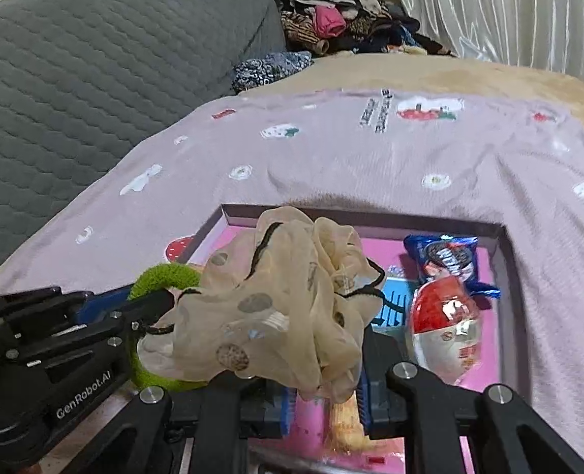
Do you think the red-and-white wrapped egg at <448, 332> or the beige sheer scrunchie at <279, 308> is closer to the camera?
=> the beige sheer scrunchie
What is the distance between the camera and the blue Oreo pack at <448, 257>?
=> approx. 9.2 in
I need to know which is nearer the camera, the surface at <238, 25> or the surface at <125, 26>.
=> the surface at <125, 26>
So how far away from us is the surface at <333, 425> in this picture?
=> approx. 6.3 in
depth of the surface at <301, 357>
=> approx. 2.9 in
